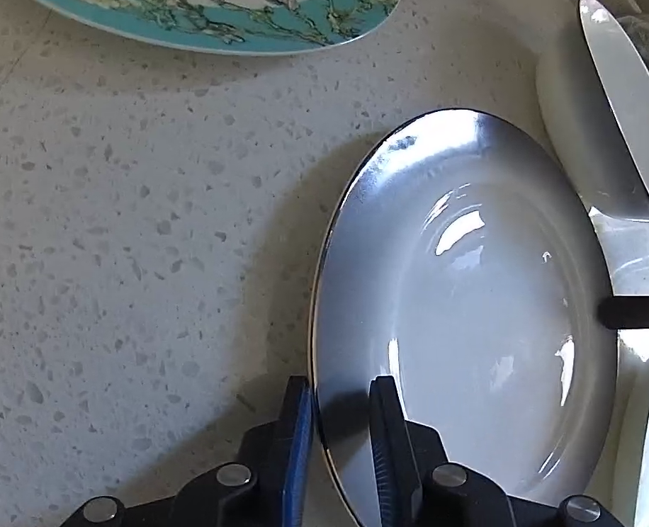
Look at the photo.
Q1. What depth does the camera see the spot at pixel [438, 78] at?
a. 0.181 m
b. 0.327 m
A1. a.

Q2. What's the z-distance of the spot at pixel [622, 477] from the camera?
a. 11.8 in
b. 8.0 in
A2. b.

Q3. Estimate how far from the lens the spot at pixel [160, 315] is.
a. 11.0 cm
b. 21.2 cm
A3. a.

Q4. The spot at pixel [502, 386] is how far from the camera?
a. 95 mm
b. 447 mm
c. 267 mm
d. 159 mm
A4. d.

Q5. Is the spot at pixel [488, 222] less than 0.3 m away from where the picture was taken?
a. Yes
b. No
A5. a.

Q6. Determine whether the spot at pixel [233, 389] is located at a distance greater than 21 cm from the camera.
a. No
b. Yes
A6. a.

